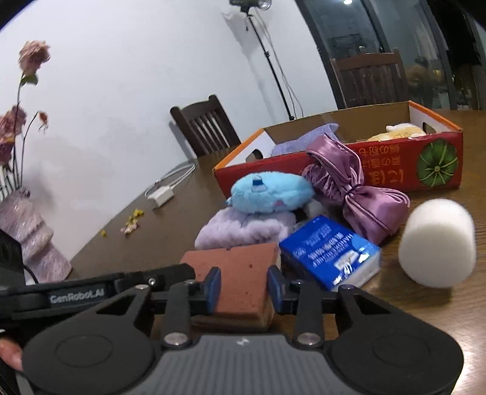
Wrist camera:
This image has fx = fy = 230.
the light blue plush toy tip-to-tip length = 8 cm
front-most of the white foam cylinder, the red cardboard box = the white foam cylinder
the purple satin cloth camera range = 17 cm
the light blue plush toy span across = 4 cm
